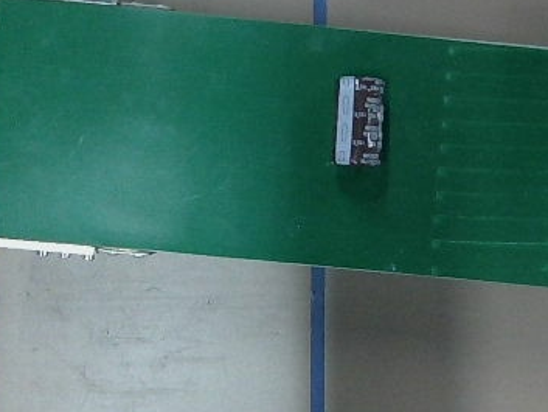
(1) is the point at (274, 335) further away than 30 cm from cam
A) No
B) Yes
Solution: B
